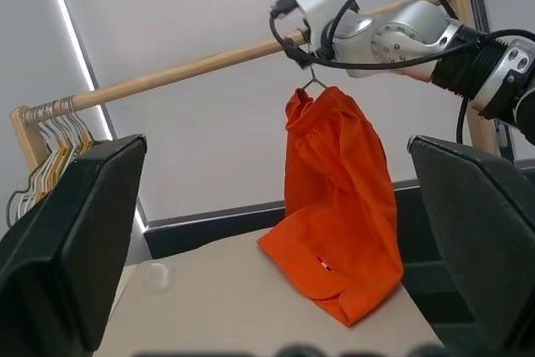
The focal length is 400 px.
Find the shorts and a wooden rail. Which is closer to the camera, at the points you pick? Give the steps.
Shorts: pixel (342, 188), depth ≈ 58.7 cm
Wooden rail: pixel (210, 69), depth ≈ 67.1 cm
Comparison: 58.7 < 67.1
Closer: shorts
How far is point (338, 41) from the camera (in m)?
0.401
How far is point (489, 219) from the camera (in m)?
0.074
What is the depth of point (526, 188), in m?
0.072
